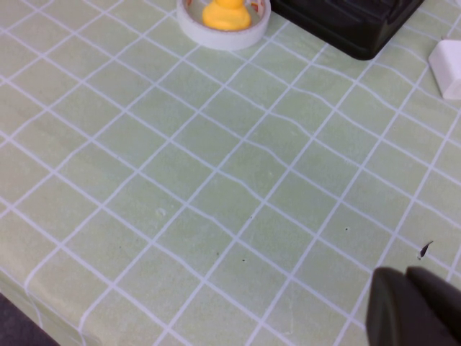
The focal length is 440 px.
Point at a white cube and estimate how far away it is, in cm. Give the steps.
Pixel: (445, 55)
Endpoints: (444, 40), (444, 98)
Apparent size = 98 - 40 = 58 px
Real size ~ 5.7 cm
Distance from the camera = focal length * real size / apparent size = 440 * 5.7 / 58 = 43.2 cm
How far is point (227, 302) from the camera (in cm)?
29.6
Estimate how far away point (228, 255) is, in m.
0.313
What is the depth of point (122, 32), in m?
0.415
